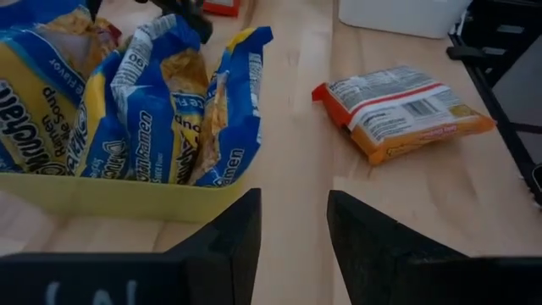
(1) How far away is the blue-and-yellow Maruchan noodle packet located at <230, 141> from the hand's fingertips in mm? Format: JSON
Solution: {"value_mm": 53}
